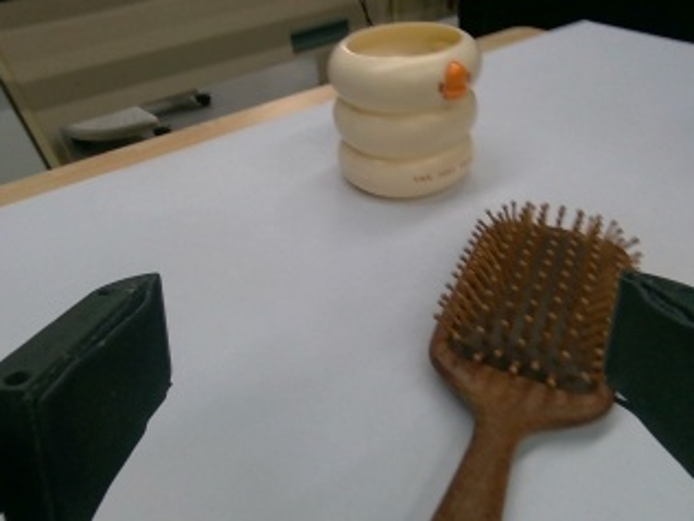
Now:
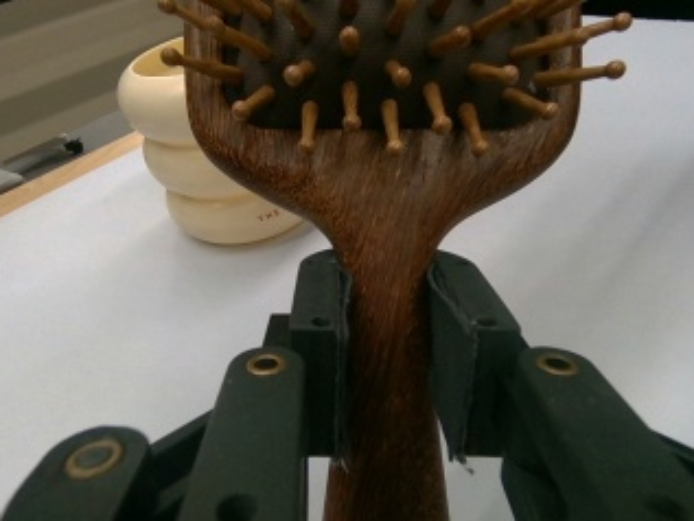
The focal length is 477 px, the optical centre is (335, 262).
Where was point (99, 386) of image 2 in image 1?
[279, 277]
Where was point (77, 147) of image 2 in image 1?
[205, 100]
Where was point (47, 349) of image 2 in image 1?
[238, 245]
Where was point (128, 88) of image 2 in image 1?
[339, 60]
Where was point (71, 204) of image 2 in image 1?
[249, 144]
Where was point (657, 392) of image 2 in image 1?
out of view
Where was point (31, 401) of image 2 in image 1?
[230, 277]
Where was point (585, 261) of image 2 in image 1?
[686, 263]
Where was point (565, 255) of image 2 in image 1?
[669, 255]
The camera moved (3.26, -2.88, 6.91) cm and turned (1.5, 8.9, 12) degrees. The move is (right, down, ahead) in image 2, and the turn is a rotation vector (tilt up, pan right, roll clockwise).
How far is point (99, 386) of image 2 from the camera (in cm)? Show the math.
Match in image 1: (279, 277)
Lens distortion: small
Corrected for the turn = (279, 277) rotated by (-1.5, -8.9, -12) degrees = (208, 310)
Parallax in x = 208 − 99 = 109 px
Pixels from centre = 208 − 335 = -127 px
Depth = (focal length × move right − pixels from centre × move ahead) ÷ parallax = (477 × 3.26 − (-127) × 6.91) ÷ 109 = (1555.02 − (-877.57)) ÷ 109 = 2432.59 ÷ 109 = 22.3 cm
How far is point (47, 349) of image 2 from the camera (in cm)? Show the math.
Match in image 1: (238, 245)
Lens distortion: small
Corrected for the turn = (238, 245) rotated by (-1.5, -8.9, -12) degrees = (158, 286)
Parallax in x = 158 − 47 = 111 px
Pixels from centre = 158 − 335 = -177 px
Depth = (focal length × move right − pixels from centre × move ahead) ÷ parallax = (477 × 3.26 − (-177) × 6.91) ÷ 111 = (1555.02 − (-1223.07)) ÷ 111 = 2778.09 ÷ 111 = 25.0 cm
